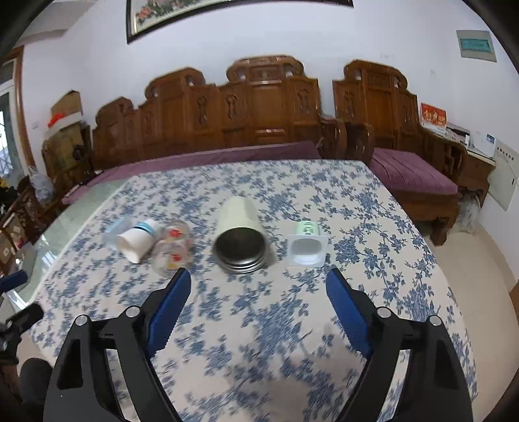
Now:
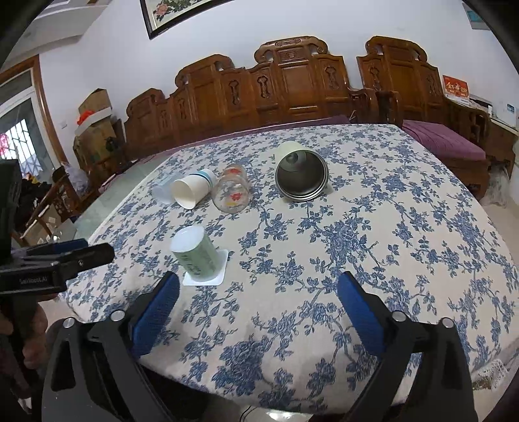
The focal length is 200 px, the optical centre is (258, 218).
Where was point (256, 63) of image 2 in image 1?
[227, 81]
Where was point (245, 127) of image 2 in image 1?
[208, 147]
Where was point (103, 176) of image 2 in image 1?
[68, 185]
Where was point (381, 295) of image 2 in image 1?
[305, 387]
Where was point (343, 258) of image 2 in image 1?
[272, 348]
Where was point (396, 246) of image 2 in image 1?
[331, 336]
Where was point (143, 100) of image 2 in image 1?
[112, 109]
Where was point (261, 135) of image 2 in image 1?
[218, 168]
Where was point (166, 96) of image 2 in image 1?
[135, 107]
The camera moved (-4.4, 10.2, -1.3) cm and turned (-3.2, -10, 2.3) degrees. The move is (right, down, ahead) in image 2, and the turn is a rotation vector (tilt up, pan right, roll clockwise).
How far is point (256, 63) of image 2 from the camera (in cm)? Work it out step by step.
Match in image 1: (227, 81)
Lens distortion: too large to triangulate
Depth by eye ≈ 115.2 cm
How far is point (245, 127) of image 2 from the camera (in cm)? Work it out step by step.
Match in image 1: (208, 147)
Lens distortion: too large to triangulate
Depth by eye ≈ 137.5 cm
